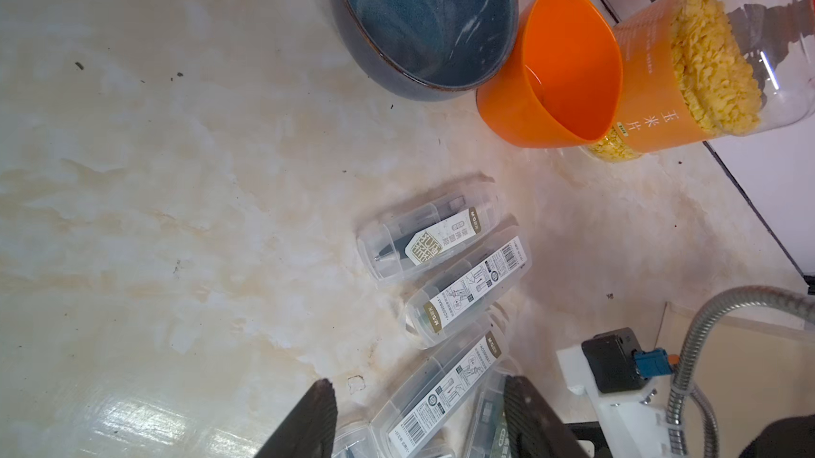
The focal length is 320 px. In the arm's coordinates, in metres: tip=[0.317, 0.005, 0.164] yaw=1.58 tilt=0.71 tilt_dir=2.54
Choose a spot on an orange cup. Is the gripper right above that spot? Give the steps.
Orange cup: at (551, 84)
Spot straight below the gripper: (324, 315)
Offset right in the picture ≈ 0.216 m
Offset up in the picture ≈ 0.200 m
Picture right, in the arm's axes = (cos(yaw), sin(yaw)) = (cos(1.58), sin(1.58)) = (-0.009, 1.000)
Picture up, in the arm's axes = (-sin(yaw), cos(yaw)) = (-1.000, -0.009)
Move = offset right × picture right + offset up × picture up = 0.216 × (-0.009, 1.000) + 0.200 × (-1.000, -0.009) = (-0.202, 0.214) m
Goal = tip + move = (0.317, 0.005) + (-0.202, 0.214) = (0.115, 0.219) m
Distance to move = √((-0.202)² + 0.214²) = 0.294 m
Lined up (within 0.02 m)? 0.294 ≥ 0.02, so no
